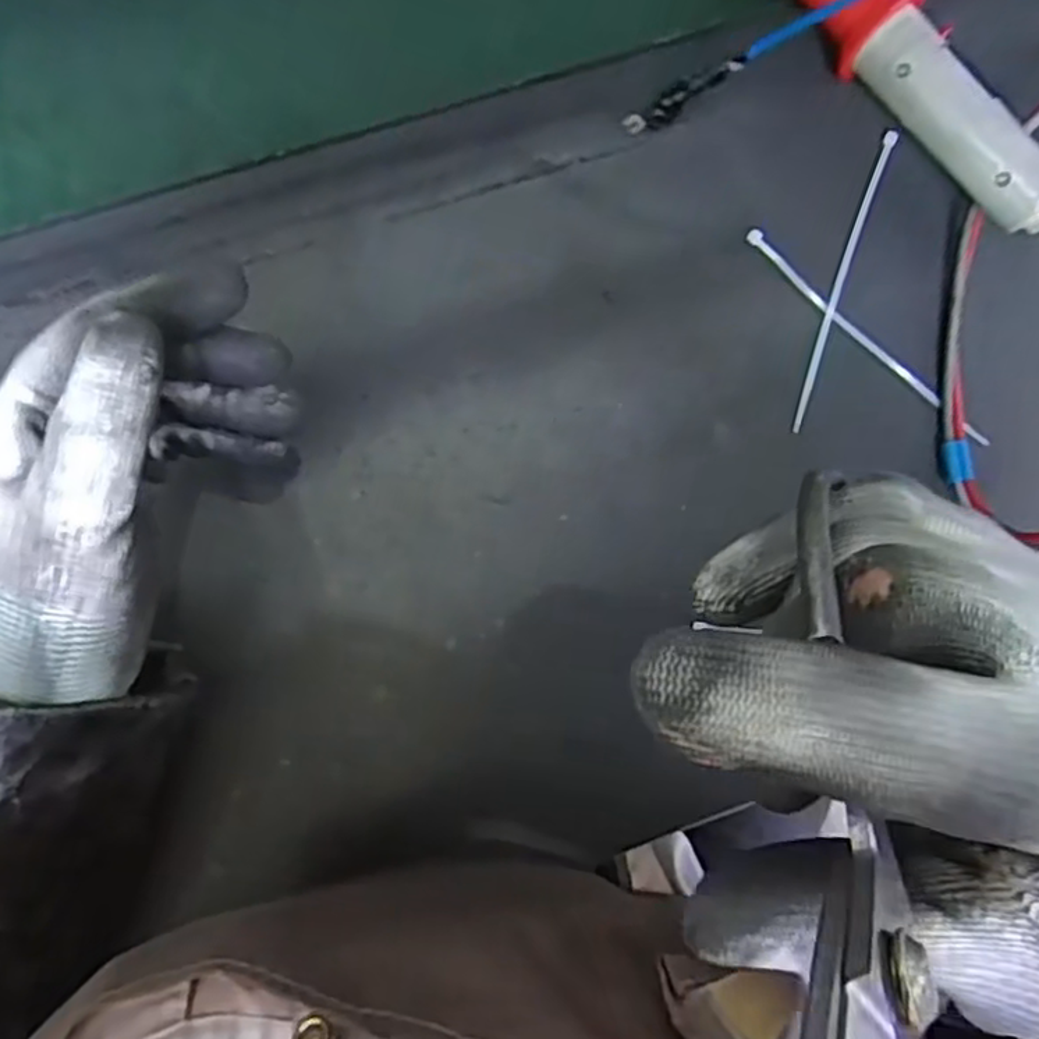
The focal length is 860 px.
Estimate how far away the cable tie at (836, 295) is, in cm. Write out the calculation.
Endpoints: (892, 129), (792, 429)
Real span ≈ 14.7 cm
Span in the image = sqrt((892 - 792)^2 + (429 - 129)^2) = 316 px
Distance = focal length * real span / span in the image = 860 * 14.7 / 316 = 40.0 cm
